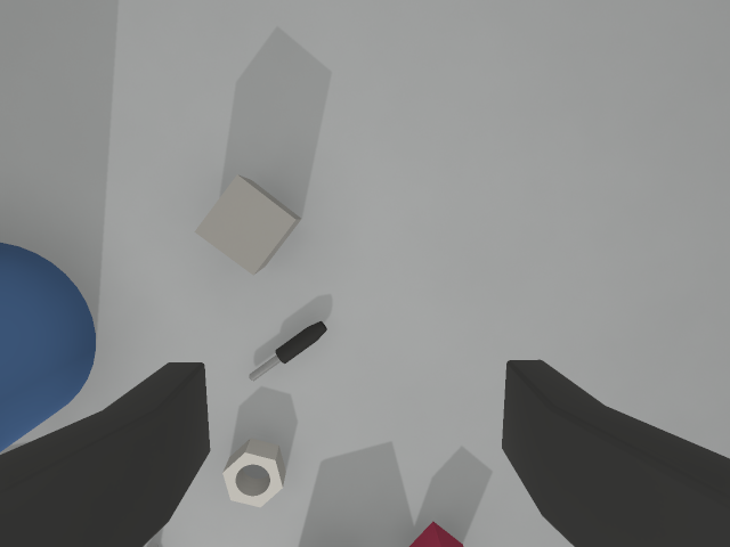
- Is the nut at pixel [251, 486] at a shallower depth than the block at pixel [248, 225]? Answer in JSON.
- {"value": false}
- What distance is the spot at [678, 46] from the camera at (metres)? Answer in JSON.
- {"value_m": 0.203}
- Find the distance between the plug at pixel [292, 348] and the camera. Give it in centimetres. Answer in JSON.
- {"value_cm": 20.3}
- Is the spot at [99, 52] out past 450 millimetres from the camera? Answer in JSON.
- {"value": false}
